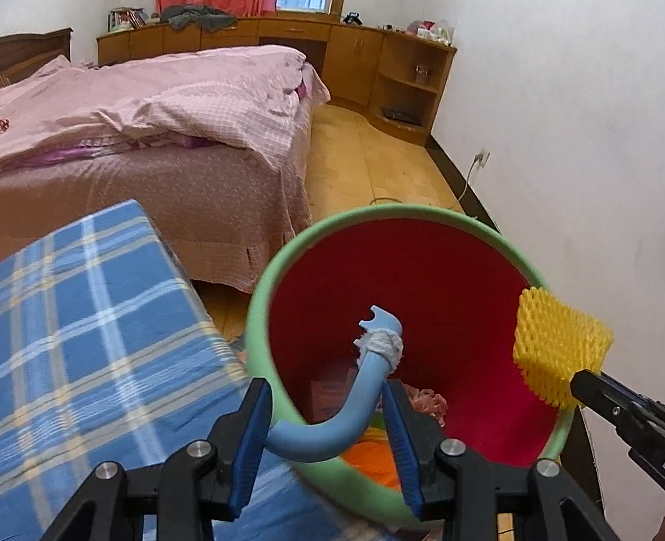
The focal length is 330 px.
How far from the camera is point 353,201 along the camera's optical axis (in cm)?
144.1

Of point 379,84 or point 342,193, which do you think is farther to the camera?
point 379,84

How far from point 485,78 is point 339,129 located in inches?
42.98

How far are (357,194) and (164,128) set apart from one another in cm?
103.4

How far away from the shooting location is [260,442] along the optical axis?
8.9cm

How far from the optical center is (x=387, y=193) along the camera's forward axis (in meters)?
1.565

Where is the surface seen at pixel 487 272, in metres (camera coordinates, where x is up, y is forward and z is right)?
(0.001, 0.276, 0.142)

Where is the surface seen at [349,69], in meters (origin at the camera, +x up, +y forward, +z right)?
(1.717, 2.379, 0.140)

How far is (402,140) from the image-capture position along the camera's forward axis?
2232 millimetres

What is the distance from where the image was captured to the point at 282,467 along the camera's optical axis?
0.458ft

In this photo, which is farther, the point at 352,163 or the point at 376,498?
the point at 352,163

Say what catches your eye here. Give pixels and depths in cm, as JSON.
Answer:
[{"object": "green bin", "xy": [258, 335], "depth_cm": 16.8}, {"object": "curved blue plastic hook", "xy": [351, 404], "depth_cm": 10.9}, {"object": "blue plaid tablecloth", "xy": [60, 335], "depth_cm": 16.7}]

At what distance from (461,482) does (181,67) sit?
168.1 cm

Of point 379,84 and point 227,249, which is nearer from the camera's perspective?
point 227,249

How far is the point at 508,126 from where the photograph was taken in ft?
3.943

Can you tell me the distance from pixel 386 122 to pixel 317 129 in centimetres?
53.4

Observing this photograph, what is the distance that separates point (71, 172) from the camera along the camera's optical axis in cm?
57.2

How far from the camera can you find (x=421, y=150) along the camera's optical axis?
2150mm
